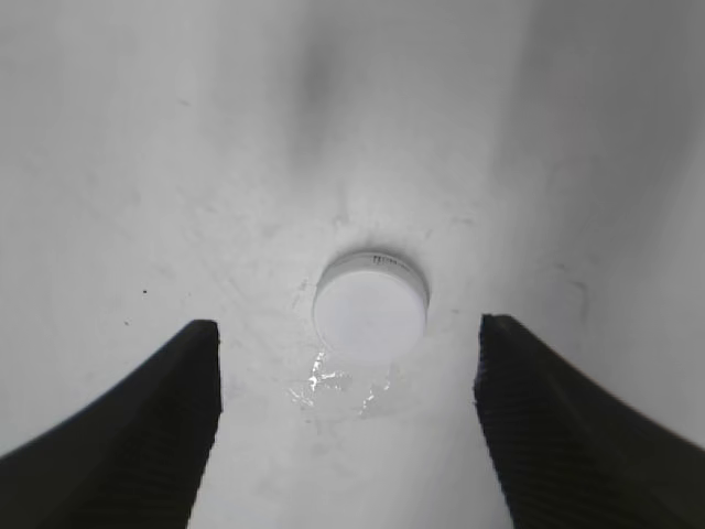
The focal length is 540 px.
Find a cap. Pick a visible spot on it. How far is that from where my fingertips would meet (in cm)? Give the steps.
Where the fingertips would meet: at (350, 357), depth: about 12.1 cm
Cap: at (347, 326), depth: about 18.2 cm
Forward = object depth - fingertip depth = 18.2 - 12.1 = 6.1 cm
Right of the fingertips: about -0.2 cm
Down from the fingertips: about 0.2 cm
Distance = sqrt(forward^2 + right^2 + down^2) = sqrt(6.1^2 + (-0.2)^2 + 0.2^2) = 6.1 cm
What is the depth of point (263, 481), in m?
0.23
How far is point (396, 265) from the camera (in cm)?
18.0
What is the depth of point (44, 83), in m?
0.17
